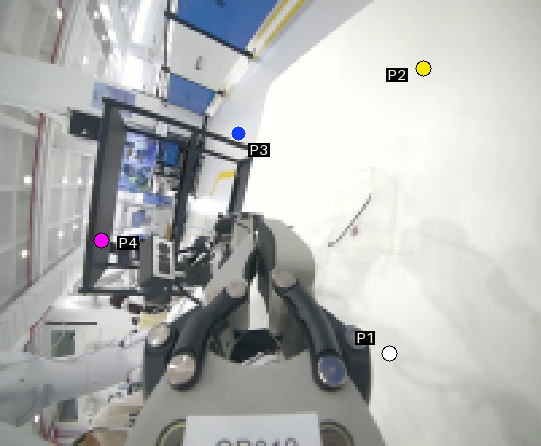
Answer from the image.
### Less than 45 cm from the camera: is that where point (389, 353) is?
yep

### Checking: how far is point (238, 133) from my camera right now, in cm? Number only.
287.0

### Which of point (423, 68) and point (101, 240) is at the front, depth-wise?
point (423, 68)

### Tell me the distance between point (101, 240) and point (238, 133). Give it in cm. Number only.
245.7

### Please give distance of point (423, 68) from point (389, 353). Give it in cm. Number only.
32.5

